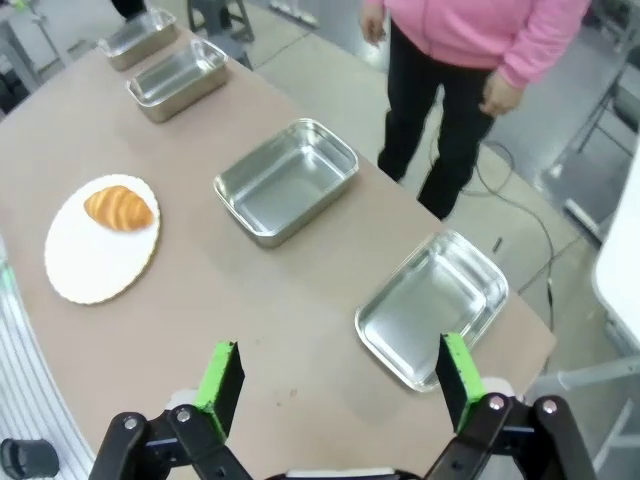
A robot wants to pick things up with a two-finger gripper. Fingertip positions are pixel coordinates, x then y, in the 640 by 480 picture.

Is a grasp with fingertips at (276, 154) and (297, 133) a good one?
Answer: No

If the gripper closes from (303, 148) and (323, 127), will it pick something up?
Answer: Yes

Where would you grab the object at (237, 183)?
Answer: [[230, 240], [256, 213]]

